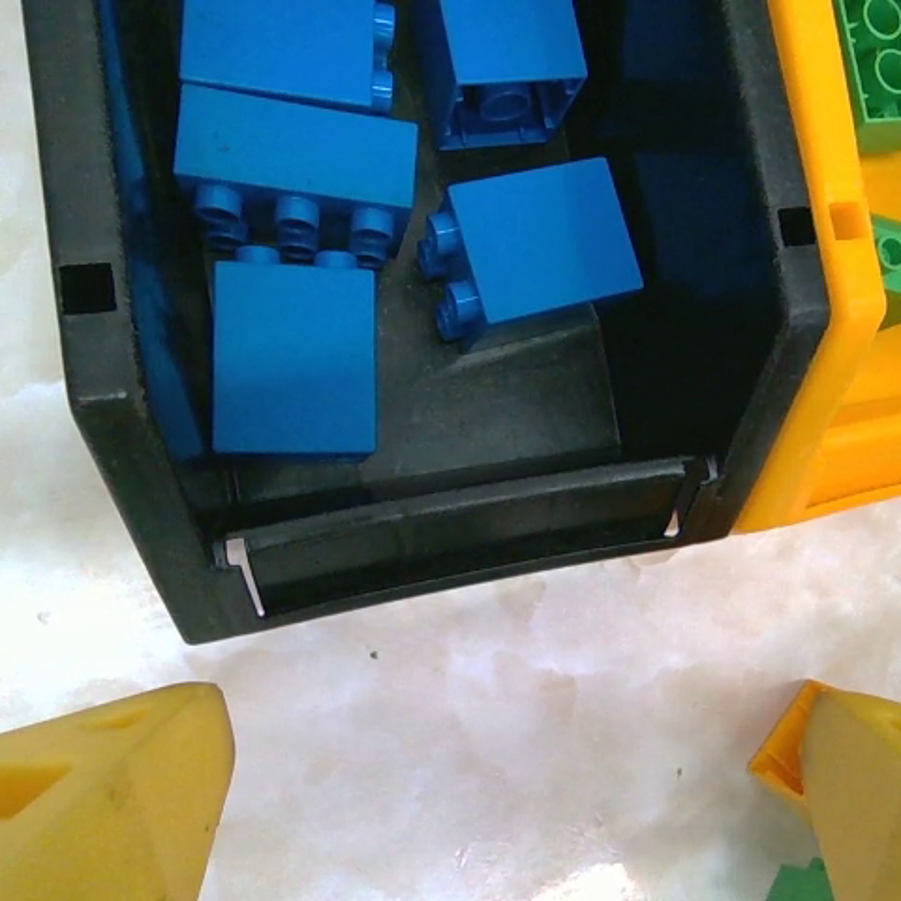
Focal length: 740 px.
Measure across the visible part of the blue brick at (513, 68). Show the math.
Actual span ~ 3.9 cm
Opposite edges: (424, 75), (583, 63)
Apparent span = sqrt((583 - 424)**2 + (75 - 63)**2) = 159 px
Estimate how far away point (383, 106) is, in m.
0.17
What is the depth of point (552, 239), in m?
0.17
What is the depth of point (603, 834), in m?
0.19
